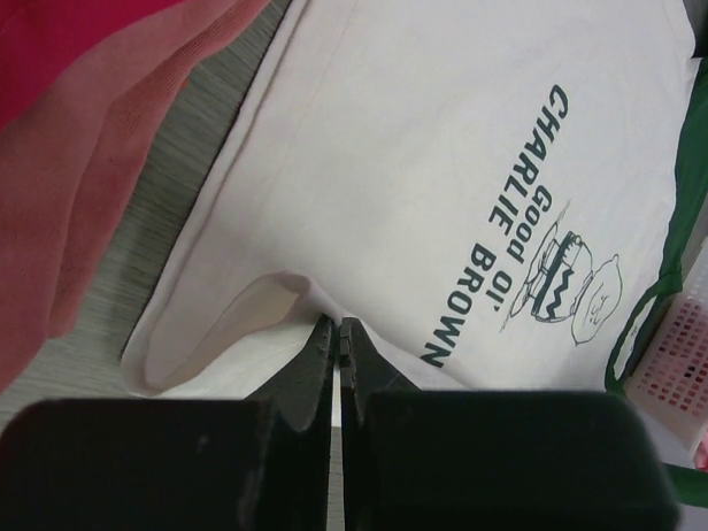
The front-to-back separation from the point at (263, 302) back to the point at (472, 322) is 15.3cm.
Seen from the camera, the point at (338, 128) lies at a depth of 20.8cm.
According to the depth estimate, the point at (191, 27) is 12.0cm from the camera.
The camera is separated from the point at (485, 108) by 26.7cm.
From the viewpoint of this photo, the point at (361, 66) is 20.5cm away.
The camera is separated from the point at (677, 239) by 58.1cm.
